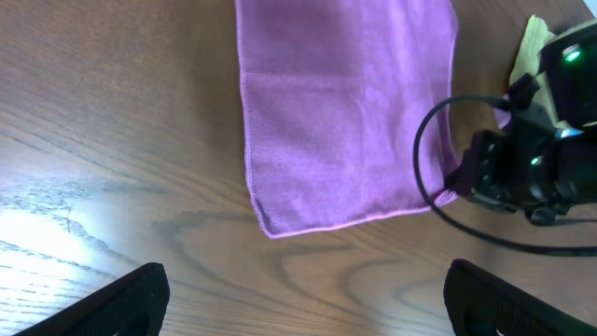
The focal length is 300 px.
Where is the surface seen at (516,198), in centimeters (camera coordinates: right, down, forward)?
(19.6, 2.7, 27.3)

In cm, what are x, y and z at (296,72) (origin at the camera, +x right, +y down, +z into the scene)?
(-0.5, -9.9, 31.1)

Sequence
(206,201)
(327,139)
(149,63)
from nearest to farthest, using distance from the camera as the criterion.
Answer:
(149,63)
(206,201)
(327,139)

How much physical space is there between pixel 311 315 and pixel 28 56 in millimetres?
354

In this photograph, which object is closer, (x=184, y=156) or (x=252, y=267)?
(x=184, y=156)

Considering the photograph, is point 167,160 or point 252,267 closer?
point 167,160

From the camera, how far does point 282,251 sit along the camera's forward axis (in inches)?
12.81

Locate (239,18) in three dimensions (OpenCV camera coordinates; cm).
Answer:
(-5.7, -14.0, 28.0)

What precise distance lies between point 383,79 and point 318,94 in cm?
9.1

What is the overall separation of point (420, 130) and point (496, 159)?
113 millimetres

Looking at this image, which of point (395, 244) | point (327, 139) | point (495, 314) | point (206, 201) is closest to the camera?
point (495, 314)

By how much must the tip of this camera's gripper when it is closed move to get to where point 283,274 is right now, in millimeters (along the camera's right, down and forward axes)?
(-18, 82, 234)

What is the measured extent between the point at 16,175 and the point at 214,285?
0.183 m

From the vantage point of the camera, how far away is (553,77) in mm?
217

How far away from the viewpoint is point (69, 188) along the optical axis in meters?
0.238

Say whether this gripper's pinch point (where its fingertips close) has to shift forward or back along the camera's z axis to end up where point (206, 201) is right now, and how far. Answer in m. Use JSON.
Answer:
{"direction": "forward", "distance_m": 0.190}

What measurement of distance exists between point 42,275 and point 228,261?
0.147 metres

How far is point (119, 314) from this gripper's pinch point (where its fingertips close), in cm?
4.8

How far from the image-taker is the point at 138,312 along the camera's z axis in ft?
0.263

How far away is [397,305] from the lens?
411mm

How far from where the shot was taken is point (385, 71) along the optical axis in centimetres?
35.9

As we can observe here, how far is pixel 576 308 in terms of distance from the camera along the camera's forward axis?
2.120 feet

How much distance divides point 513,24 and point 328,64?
0.338 meters

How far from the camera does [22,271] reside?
0.758ft

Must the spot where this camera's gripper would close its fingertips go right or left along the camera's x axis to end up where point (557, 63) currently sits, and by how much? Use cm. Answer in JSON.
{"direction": "right", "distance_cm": 18.3}

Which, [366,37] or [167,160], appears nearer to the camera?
[167,160]

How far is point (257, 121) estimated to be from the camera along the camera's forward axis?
29.9cm
